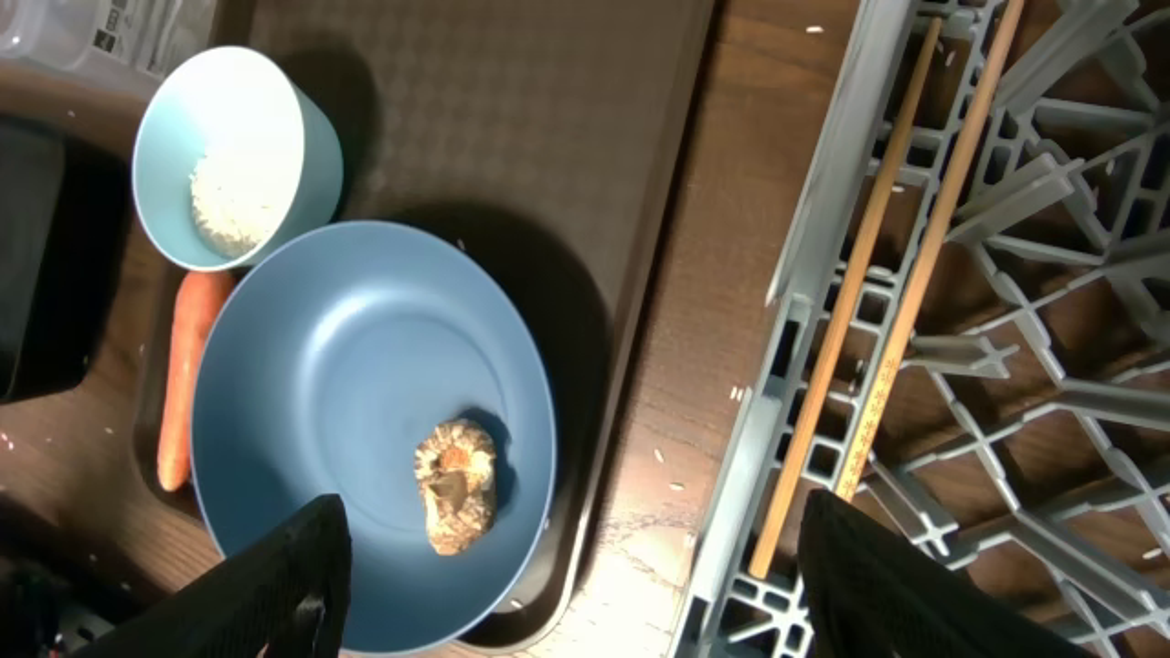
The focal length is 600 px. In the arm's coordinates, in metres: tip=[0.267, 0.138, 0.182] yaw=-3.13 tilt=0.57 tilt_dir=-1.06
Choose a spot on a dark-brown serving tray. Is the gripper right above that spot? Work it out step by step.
Dark-brown serving tray: pixel (505, 103)
Going straight down, the gripper lands at: (703, 427)
Gap right in the picture ≈ -0.099 m
Gap up in the picture ≈ 0.166 m
Picture right, in the arm's axes = (cos(yaw), sin(yaw)) = (cos(-3.13), sin(-3.13)) = (-1.000, -0.012)
Picture up, in the arm's axes = (-sin(yaw), cos(yaw)) = (0.012, -1.000)
Move = gap right · picture right + gap up · picture up = -0.099 · (-1.000, -0.012) + 0.166 · (0.012, -1.000) = (0.101, -0.165) m
Target = tip + move = (0.267, 0.138) + (0.101, -0.165) = (0.368, -0.027) m
Length of the move = √(0.101² + (-0.165)²) = 0.193 m
Lined up (within 0.02 m)? 0.193 ≥ 0.02, so no
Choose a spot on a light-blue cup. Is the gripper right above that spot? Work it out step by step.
Light-blue cup: pixel (229, 106)
Going straight down, the gripper lands at: (703, 427)
Gap right in the picture ≈ -0.262 m
Gap up in the picture ≈ 0.176 m
Picture right, in the arm's axes = (cos(yaw), sin(yaw)) = (cos(-3.13), sin(-3.13)) = (-1.000, -0.012)
Picture up, in the arm's axes = (-sin(yaw), cos(yaw)) = (0.012, -1.000)
Move = gap right · picture right + gap up · picture up = -0.262 · (-1.000, -0.012) + 0.176 · (0.012, -1.000) = (0.264, -0.173) m
Target = tip + move = (0.267, 0.138) + (0.264, -0.173) = (0.531, -0.035) m
Length of the move = √(0.264² + (-0.173)²) = 0.316 m
Lined up (within 0.02 m)? 0.316 ≥ 0.02, so no
